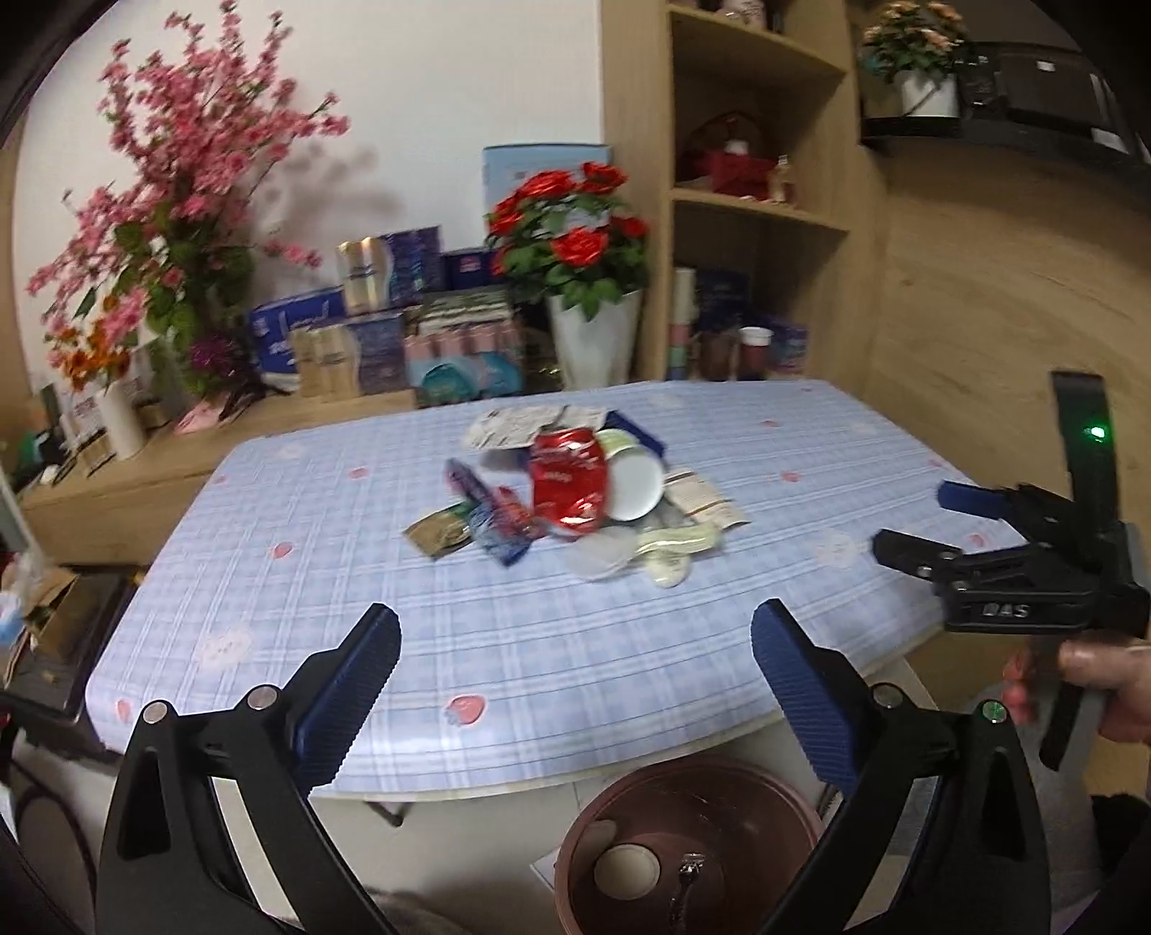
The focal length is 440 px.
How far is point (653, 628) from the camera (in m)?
0.337
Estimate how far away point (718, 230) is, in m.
0.947
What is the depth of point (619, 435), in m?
0.430
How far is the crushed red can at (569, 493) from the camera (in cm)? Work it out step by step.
True size: about 9.4 cm
Edges: (564, 431), (574, 536)
Size in pixels = sqrt((574 - 564)^2 + (536 - 431)^2) = 105 px
Depth = focal length * true size / size in pixels = 440 * 9.4 / 105 = 39.4 cm
